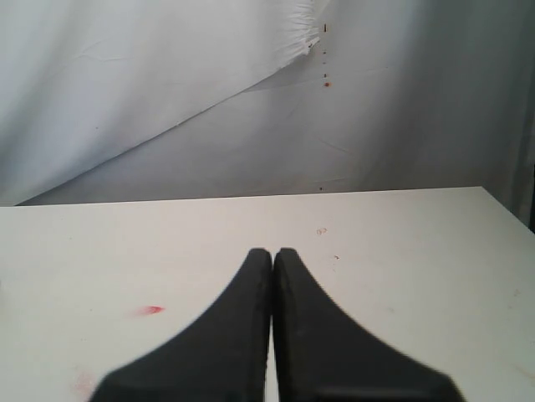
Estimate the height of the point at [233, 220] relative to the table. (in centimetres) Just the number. 0.0
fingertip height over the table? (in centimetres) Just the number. 22.9
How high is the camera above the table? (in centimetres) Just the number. 30.8
